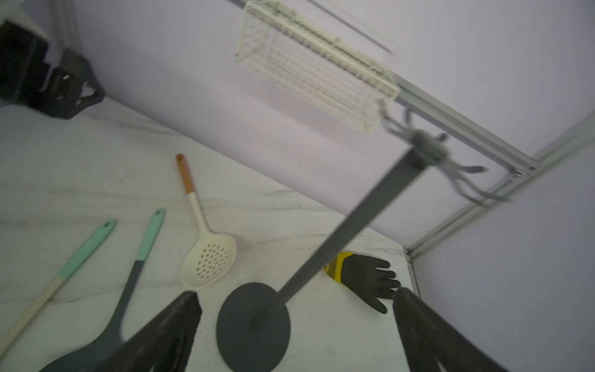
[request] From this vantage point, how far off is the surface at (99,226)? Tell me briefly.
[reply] It's roughly 379 mm from the lens.
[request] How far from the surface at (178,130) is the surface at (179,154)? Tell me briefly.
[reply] About 143 mm.
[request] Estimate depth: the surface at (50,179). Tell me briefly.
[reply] 405 mm from the camera.
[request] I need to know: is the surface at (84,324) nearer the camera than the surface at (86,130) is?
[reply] Yes
